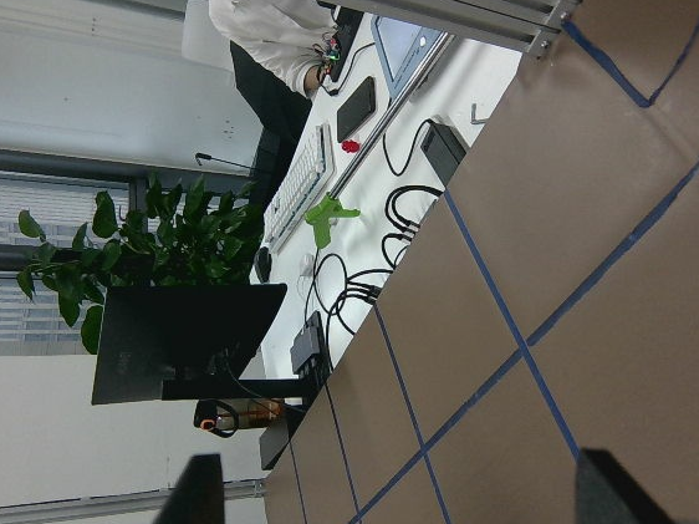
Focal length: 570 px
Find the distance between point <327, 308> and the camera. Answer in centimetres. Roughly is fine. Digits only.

123

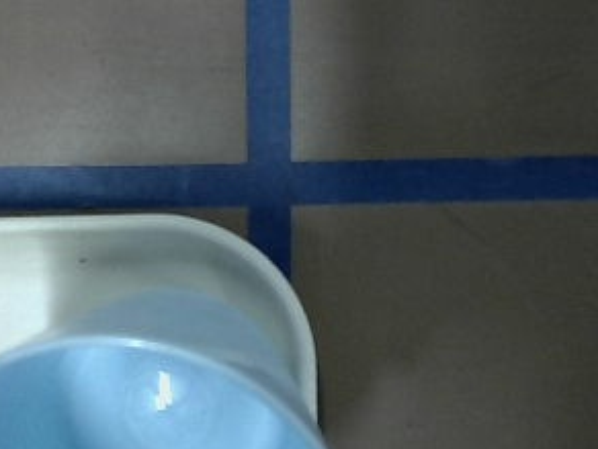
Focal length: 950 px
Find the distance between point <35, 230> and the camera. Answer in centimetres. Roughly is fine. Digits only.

21

